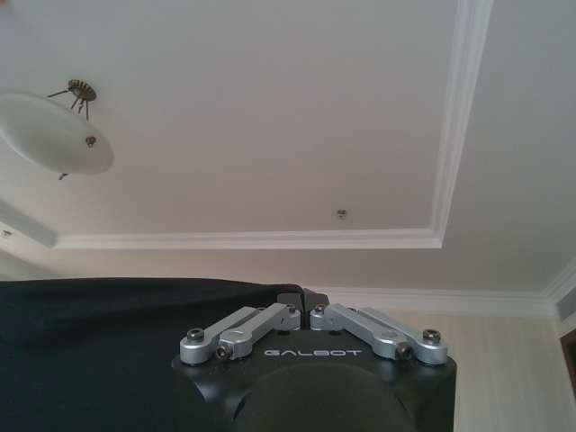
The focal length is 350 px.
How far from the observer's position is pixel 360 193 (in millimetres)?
2387

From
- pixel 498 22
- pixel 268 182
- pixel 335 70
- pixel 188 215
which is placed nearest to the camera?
pixel 498 22

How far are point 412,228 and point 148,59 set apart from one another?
2088 mm

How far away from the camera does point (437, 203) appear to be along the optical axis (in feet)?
7.666

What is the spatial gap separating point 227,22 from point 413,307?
2.964 meters

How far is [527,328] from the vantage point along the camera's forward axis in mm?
3056

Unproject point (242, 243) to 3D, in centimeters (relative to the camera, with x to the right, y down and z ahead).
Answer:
(-36.7, 21.7, 309.9)

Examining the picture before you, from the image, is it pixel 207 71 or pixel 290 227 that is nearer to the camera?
pixel 207 71

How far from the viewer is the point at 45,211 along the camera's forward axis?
3166 mm

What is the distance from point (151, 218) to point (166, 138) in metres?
1.132

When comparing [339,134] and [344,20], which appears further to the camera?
[339,134]

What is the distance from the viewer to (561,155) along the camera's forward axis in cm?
172.6

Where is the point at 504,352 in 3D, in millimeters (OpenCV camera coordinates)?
(1891, 1151, 3007)

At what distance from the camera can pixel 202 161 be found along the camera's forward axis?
227.3 centimetres

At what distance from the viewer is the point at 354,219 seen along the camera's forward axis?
2.677 m

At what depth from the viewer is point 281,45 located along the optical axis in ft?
4.956

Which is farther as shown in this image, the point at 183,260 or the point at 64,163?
the point at 183,260

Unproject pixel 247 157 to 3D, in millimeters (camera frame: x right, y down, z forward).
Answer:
(-232, -382, 2186)

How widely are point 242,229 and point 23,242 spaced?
97.22 inches

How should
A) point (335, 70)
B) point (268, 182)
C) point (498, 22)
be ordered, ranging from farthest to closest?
point (268, 182) > point (335, 70) > point (498, 22)

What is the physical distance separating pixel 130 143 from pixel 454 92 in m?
1.841

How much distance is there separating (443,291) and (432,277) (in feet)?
1.106

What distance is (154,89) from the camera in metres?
1.797
